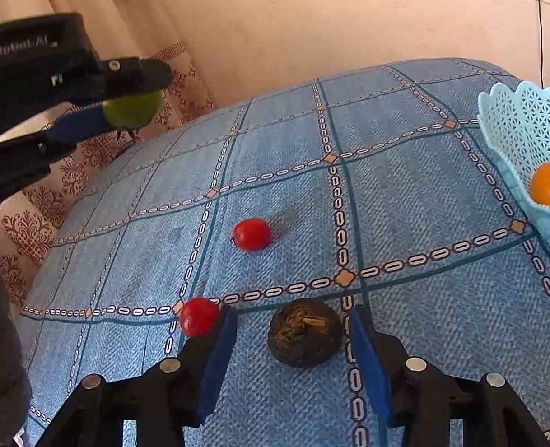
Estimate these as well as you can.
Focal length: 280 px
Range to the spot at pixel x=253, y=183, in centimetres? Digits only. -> 26.9
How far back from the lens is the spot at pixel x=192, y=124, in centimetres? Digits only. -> 50.2
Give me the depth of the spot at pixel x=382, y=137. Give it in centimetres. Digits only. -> 25.0
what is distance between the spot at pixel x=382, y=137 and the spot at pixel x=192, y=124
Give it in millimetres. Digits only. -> 381
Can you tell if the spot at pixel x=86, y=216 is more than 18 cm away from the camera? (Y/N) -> Y.
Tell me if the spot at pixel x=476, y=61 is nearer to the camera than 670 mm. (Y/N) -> Y.
